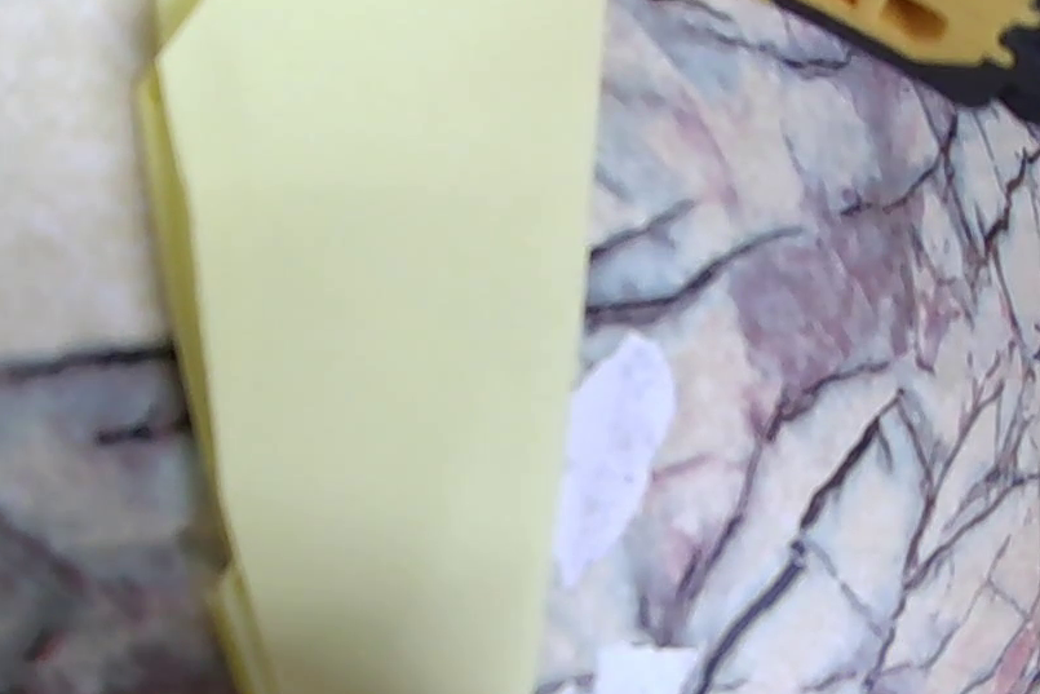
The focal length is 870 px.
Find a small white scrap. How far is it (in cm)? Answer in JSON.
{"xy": [624, 401], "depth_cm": 10.7}
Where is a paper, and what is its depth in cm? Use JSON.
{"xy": [377, 83], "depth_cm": 7.9}
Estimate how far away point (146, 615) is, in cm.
6.7
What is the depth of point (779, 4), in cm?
11.9
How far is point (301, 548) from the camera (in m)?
0.075
